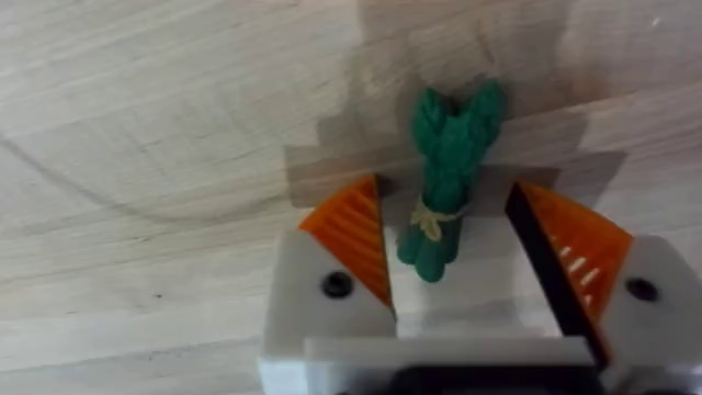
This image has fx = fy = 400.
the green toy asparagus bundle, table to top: 2.3 cm
